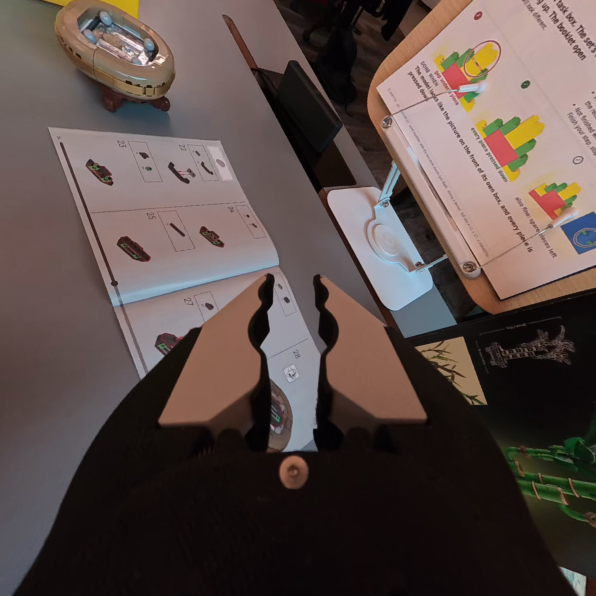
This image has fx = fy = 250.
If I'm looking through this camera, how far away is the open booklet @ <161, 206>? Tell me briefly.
26.9 cm or so.
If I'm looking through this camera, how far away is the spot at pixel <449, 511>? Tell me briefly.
Estimated at 4.5 cm.
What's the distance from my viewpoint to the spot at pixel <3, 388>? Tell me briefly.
About 17.1 cm from the camera.
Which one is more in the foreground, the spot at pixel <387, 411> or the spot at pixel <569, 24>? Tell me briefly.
The spot at pixel <387, 411>, by the look of it.
